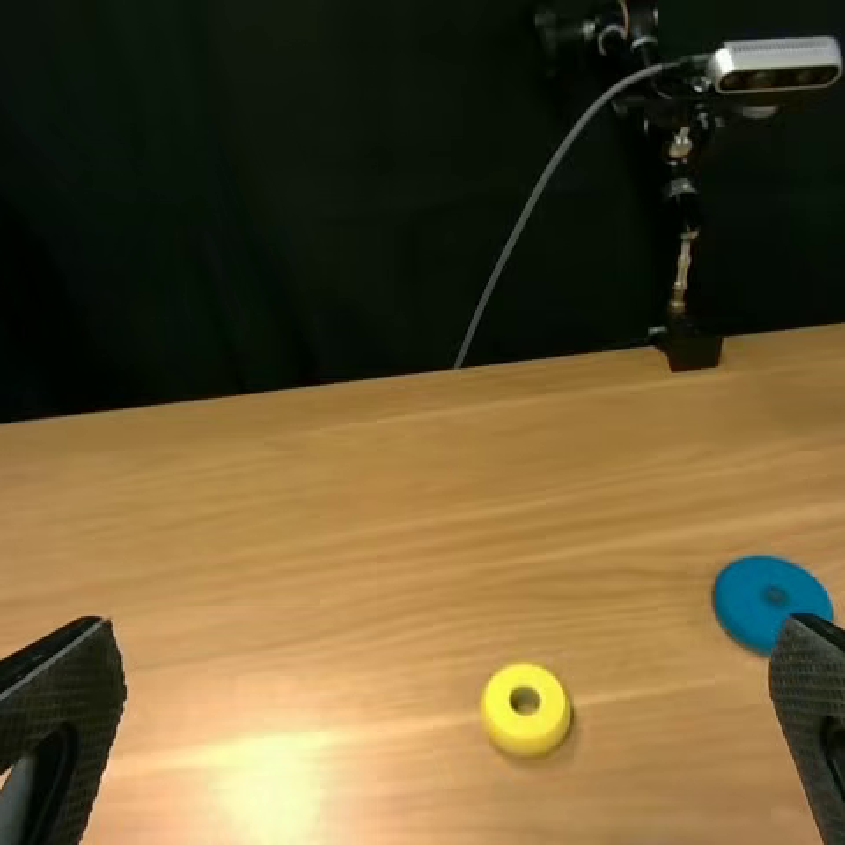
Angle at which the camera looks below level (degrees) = 38°
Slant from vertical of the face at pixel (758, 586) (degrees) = 88°
